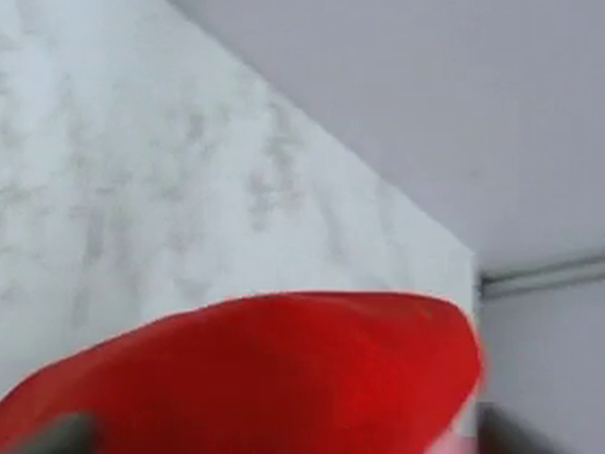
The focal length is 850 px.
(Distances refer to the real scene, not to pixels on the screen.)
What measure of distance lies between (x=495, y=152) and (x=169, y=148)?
0.325 m

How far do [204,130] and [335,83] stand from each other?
0.135 meters

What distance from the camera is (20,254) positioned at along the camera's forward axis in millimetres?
499

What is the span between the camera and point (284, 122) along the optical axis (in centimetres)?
74.1

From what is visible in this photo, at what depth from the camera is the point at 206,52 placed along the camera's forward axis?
2.223 feet

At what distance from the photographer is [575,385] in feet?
3.005

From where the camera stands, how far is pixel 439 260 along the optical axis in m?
0.915

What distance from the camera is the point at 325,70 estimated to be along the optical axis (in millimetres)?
715

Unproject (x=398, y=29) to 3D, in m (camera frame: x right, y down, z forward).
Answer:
(0.073, -0.148, 0.665)

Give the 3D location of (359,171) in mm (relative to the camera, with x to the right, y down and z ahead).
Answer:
(54, -51, 820)

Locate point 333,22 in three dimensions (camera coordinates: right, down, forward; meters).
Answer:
(0.023, -0.153, 0.664)

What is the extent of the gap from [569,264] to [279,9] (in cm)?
49.4

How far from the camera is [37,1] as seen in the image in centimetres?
55.4

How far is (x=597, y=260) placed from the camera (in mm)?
952

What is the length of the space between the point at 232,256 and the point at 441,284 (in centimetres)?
33.3

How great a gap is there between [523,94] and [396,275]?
0.216 meters

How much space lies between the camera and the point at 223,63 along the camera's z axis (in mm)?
692
